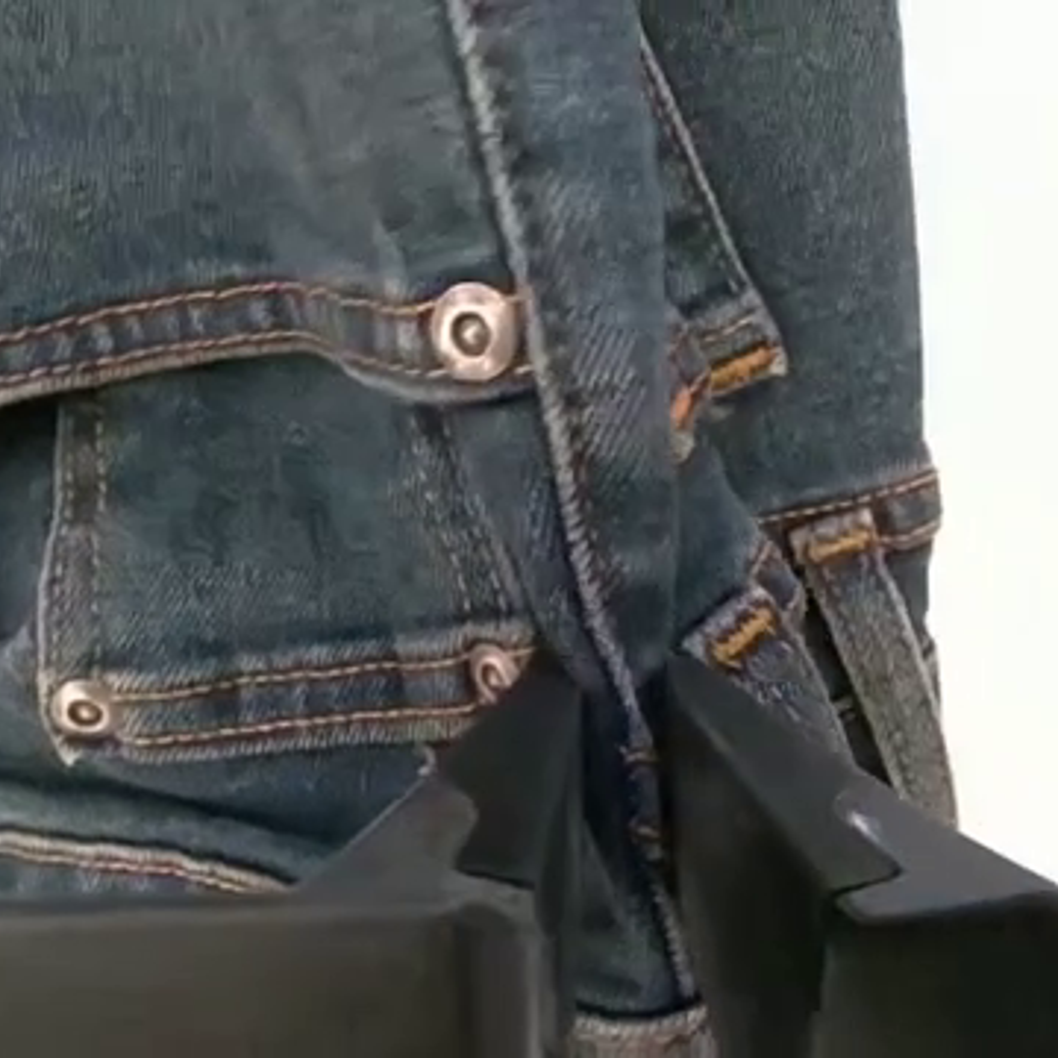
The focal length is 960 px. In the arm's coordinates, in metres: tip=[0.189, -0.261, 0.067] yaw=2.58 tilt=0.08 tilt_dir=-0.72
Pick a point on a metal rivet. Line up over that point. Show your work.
Metal rivet: at (474, 312)
Going straight down, the gripper lands at: (619, 705)
Error right in the image ≈ -0.015 m
Error up in the image ≈ 0.043 m
Image right, in the arm's axes = (cos(yaw), sin(yaw)) = (cos(2.58), sin(2.58)) = (-0.846, 0.533)
Image up, in the arm's axes = (-sin(yaw), cos(yaw)) = (-0.533, -0.846)
Move = error right * image right + error up * image up = -0.015 * (-0.846, 0.533) + 0.043 * (-0.533, -0.846) = (-0.010, -0.044) m
Goal = tip + move = (0.189, -0.261) + (-0.010, -0.044) = (0.179, -0.305) m
Distance to move = sqrt((-0.010)^2 + (-0.044)^2) = 0.045 m
Already lined up (within 0.02 m)? 0.045 >= 0.02, so no
